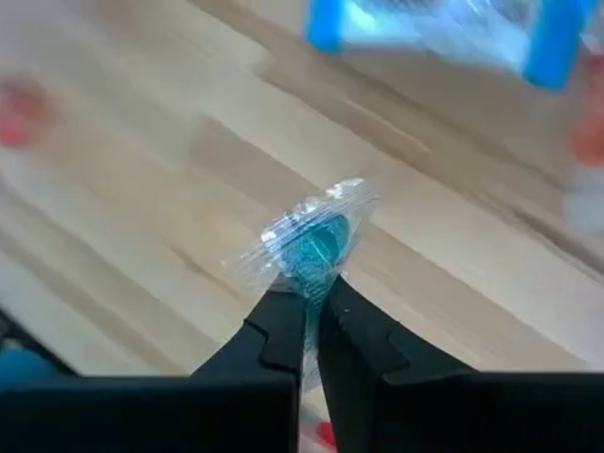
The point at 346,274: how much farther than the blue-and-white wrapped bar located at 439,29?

Around 0.070 m deeper.

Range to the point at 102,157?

Approximately 0.244 m.

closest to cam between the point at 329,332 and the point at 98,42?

The point at 329,332 is in front.

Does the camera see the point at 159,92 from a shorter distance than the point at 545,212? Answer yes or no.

no

